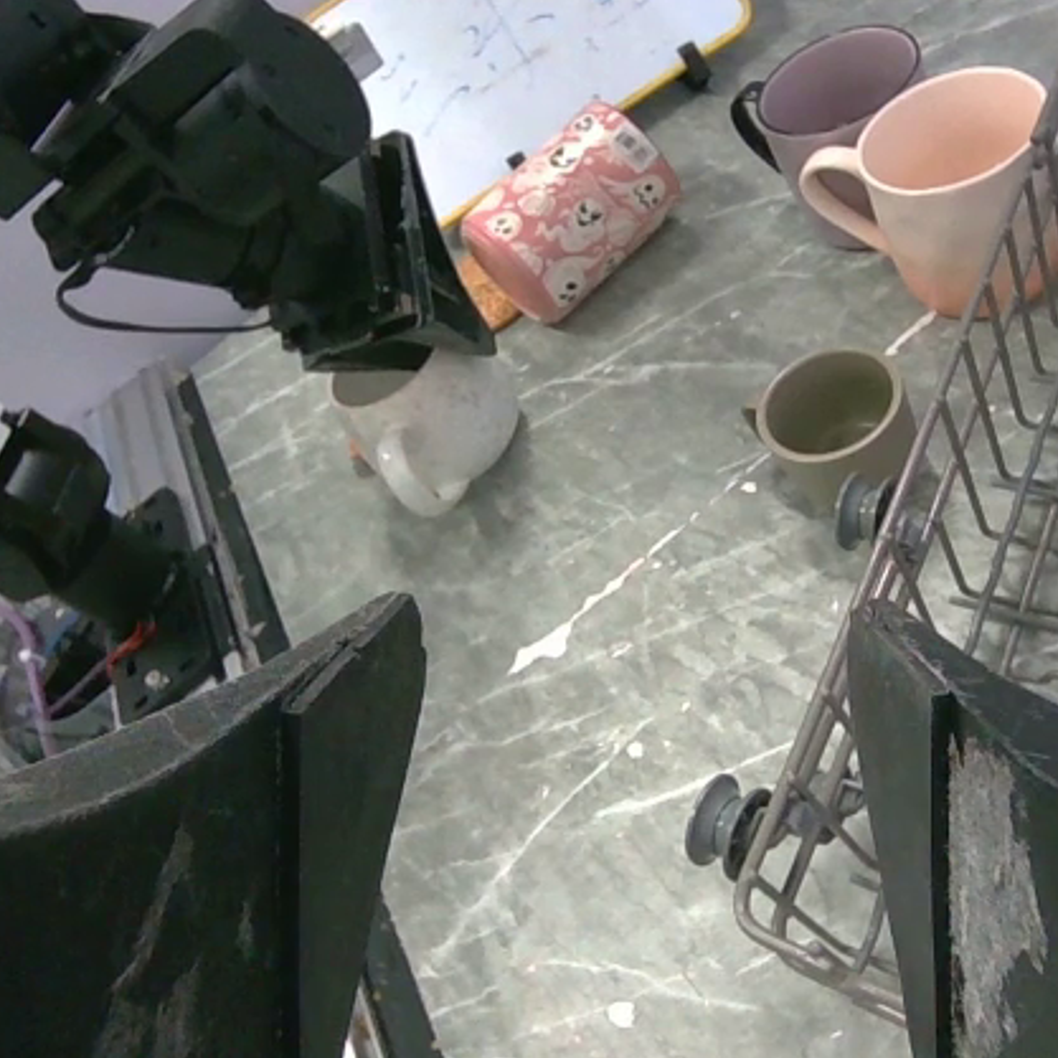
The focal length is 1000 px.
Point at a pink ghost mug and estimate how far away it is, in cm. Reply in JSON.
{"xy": [584, 201], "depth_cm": 59.5}
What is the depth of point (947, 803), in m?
0.101
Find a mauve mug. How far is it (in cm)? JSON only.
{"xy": [833, 87], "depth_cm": 56.3}
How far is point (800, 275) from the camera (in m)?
0.578
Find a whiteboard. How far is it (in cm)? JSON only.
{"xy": [549, 3], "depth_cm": 74.2}
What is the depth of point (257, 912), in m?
0.089
